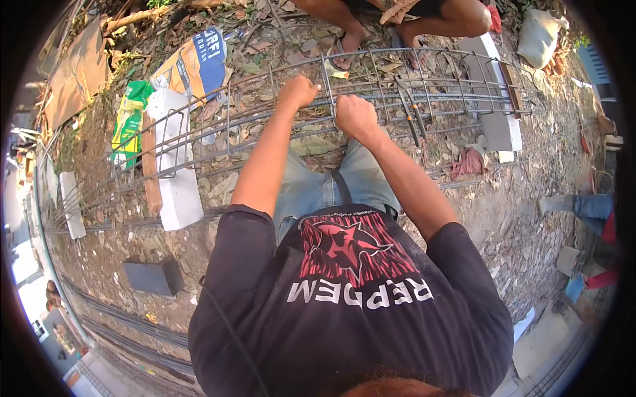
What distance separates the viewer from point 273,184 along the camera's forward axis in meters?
0.359

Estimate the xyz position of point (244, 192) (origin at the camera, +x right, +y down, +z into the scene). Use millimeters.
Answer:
(-123, -5, 330)

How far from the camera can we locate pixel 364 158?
23.95 inches

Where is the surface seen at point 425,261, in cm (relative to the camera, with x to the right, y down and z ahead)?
(14.2, 8.7, 23.2)

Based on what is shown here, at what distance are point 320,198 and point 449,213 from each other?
1.107ft

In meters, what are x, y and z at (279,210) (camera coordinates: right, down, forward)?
(-0.106, 0.041, 0.568)

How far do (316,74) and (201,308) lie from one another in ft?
2.754

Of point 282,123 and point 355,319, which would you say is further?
point 282,123

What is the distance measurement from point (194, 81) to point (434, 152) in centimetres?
113.4

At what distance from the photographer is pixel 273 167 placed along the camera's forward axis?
14.27 inches

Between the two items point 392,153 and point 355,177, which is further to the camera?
point 355,177

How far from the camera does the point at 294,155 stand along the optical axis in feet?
2.234

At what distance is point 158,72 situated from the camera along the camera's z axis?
649mm

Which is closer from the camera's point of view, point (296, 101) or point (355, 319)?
point (355, 319)

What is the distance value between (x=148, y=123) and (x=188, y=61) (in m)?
0.367

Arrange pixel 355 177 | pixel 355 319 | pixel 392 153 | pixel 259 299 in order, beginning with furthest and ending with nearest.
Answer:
1. pixel 355 177
2. pixel 392 153
3. pixel 259 299
4. pixel 355 319

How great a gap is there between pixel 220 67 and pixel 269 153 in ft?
2.217

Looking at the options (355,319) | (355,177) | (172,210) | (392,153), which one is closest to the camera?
(355,319)

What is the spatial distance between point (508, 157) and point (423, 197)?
0.971m

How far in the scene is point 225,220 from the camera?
0.968ft

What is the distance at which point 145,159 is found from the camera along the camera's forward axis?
54.5 cm

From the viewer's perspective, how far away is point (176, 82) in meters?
0.693

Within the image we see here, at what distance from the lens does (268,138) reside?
0.373m
